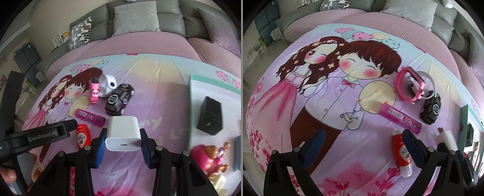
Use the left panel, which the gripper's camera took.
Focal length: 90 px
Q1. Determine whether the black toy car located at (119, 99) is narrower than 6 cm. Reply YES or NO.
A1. YES

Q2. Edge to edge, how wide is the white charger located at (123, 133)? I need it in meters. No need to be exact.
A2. 0.04 m

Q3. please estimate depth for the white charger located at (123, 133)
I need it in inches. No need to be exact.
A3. 4 in

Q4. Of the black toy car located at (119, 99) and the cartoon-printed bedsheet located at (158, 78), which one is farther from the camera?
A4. the cartoon-printed bedsheet

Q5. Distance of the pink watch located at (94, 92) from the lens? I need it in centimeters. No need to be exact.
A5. 17 cm

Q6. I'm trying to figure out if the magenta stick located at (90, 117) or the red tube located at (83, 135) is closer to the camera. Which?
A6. the red tube

